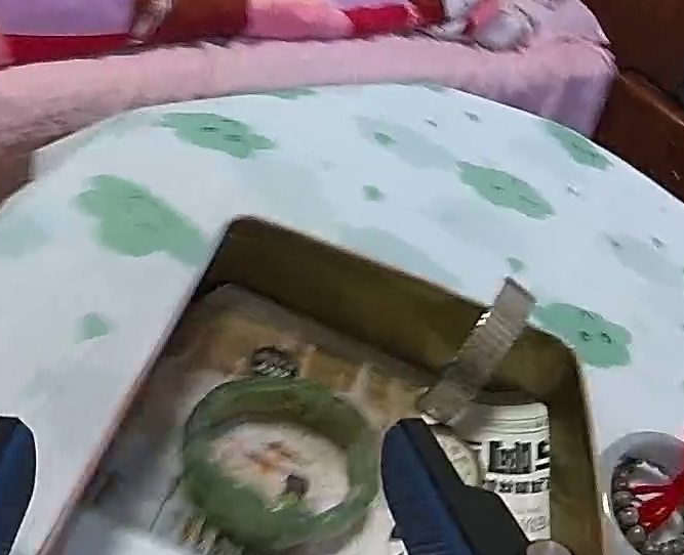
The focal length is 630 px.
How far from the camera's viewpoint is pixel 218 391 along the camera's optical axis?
20.2 cm

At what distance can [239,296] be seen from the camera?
0.251 meters

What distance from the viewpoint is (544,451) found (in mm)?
236

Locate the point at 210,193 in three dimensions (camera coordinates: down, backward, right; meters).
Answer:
(-0.042, -0.306, -0.064)

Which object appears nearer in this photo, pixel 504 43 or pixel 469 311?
pixel 469 311

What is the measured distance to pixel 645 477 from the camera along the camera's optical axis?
0.826 feet

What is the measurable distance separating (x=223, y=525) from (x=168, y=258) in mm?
124

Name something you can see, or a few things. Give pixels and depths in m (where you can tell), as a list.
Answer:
- green bangle (279, 484)
- tin (570, 428): 0.224 m
- watch (495, 326): 0.231 m

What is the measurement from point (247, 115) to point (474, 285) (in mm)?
169

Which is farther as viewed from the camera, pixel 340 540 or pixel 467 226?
pixel 467 226

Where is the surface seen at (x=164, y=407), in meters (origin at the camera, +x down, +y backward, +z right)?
(0.044, -0.205, -0.059)

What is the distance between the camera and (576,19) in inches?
57.33

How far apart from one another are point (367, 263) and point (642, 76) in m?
1.553

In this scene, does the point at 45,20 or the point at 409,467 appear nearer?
the point at 409,467

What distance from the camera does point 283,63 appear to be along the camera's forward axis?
2.835ft

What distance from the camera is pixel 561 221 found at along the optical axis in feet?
1.319

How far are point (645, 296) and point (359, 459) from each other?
255 mm

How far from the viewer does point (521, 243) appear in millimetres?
369
